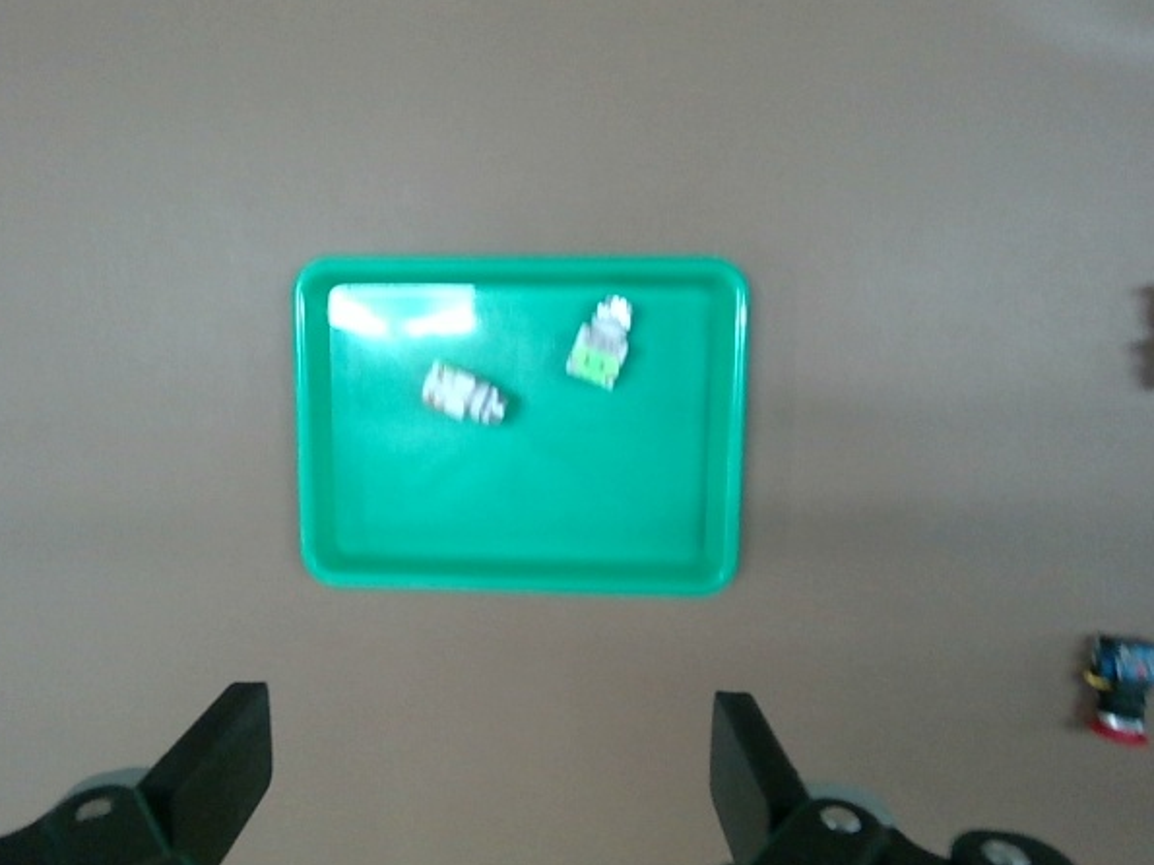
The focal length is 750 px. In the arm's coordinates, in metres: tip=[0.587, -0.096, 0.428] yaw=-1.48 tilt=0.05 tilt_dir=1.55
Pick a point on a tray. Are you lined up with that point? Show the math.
Tray: at (524, 268)
Going straight down, the gripper lands at: (552, 483)
Error right in the image: about -0.017 m
Error up in the image: about 0.163 m
Image right, in the arm's axes = (cos(yaw), sin(yaw)) = (cos(-1.48), sin(-1.48)) = (0.091, -0.996)
Image up, in the arm's axes = (-sin(yaw), cos(yaw)) = (0.996, 0.091)
Move = error right * image right + error up * image up = -0.017 * (0.091, -0.996) + 0.163 * (0.996, 0.091) = (0.161, 0.032) m
Goal = tip + move = (0.587, -0.096) + (0.161, 0.032) = (0.748, -0.064) m
Length of the move = sqrt(0.161^2 + 0.032^2) = 0.164 m
Lined up (within 0.02 m)? 0.164 >= 0.02, so no
